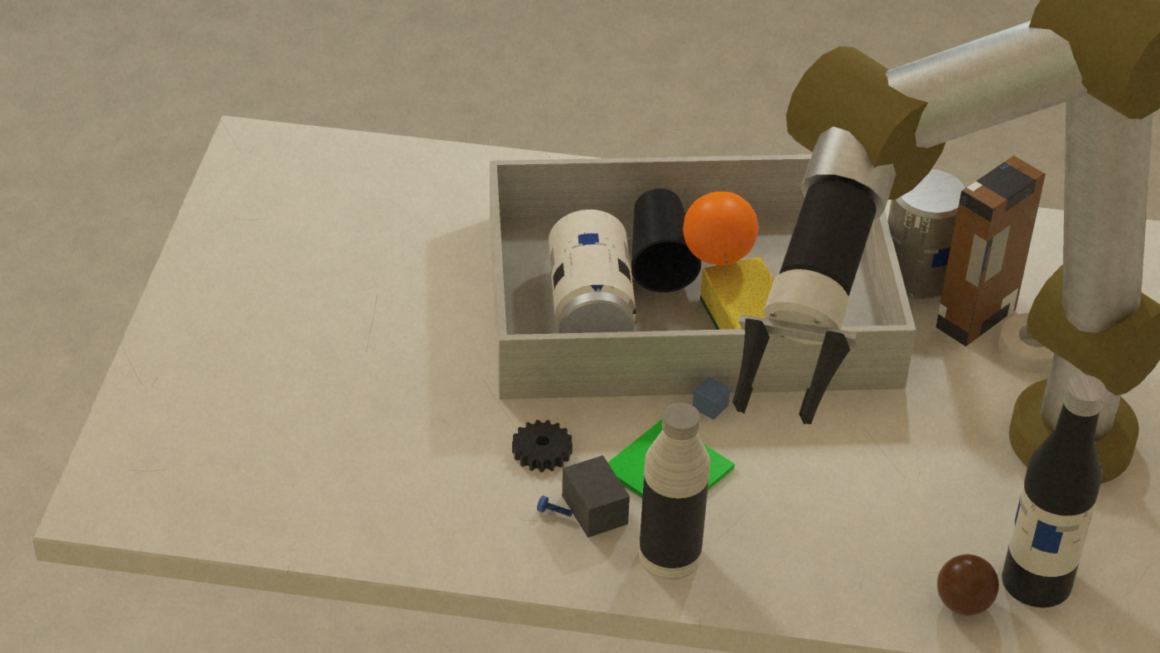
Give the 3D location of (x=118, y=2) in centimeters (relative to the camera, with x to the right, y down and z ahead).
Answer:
(-80.1, -56.2, 377.2)

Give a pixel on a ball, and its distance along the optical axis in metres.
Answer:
(968, 584), 1.800 metres

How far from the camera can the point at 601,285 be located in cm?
201.2

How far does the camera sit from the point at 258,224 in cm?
218.4

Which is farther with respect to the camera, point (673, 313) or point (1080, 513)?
point (673, 313)

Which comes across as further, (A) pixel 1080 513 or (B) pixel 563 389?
(B) pixel 563 389

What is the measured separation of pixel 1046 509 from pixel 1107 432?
207 mm

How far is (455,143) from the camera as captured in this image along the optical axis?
2.290m

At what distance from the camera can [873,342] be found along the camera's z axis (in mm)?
1991

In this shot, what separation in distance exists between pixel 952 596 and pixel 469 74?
201.0cm

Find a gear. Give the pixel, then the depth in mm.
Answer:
(542, 446), 1950 mm

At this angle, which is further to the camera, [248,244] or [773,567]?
[248,244]

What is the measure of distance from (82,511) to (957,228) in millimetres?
830

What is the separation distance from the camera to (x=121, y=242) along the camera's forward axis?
130.11 inches

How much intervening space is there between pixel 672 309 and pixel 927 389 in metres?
0.257

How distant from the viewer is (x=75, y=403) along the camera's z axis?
304.8 cm

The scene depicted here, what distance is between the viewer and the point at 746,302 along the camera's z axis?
6.734ft

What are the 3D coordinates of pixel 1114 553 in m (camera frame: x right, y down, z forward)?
(0.465, 0.197, 1.891)

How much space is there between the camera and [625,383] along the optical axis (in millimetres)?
2006
